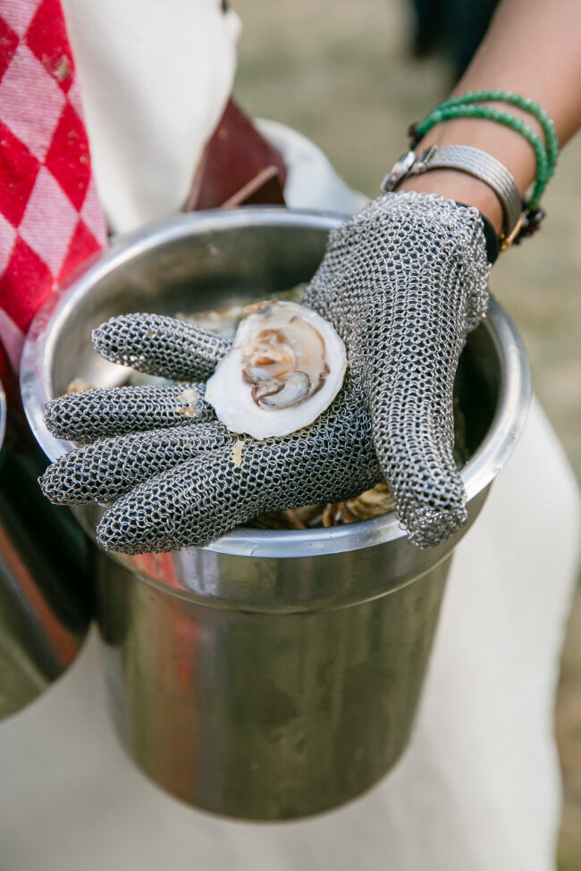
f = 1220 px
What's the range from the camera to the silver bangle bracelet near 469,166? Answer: 537 millimeters
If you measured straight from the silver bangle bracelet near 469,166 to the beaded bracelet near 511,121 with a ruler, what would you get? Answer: 36 millimeters
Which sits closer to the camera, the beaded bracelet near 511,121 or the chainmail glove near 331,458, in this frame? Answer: the chainmail glove
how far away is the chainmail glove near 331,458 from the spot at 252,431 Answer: 32 millimeters
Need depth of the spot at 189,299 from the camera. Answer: 606 millimeters
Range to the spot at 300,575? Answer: 448 millimeters
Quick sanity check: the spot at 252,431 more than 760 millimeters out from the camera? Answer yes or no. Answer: no
